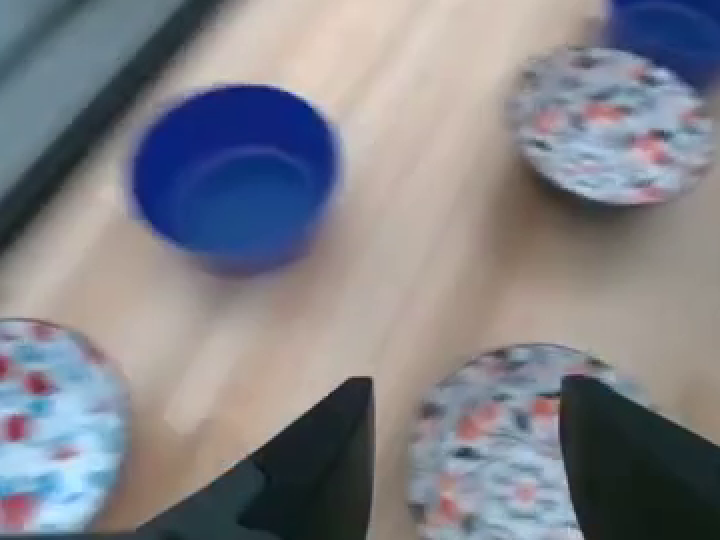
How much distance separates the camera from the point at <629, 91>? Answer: 398 millimetres
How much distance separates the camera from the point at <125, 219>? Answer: 408 millimetres
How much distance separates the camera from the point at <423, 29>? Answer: 485 millimetres
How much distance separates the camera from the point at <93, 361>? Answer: 308 millimetres
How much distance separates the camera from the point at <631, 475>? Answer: 75 millimetres
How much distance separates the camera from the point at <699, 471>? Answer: 67 millimetres
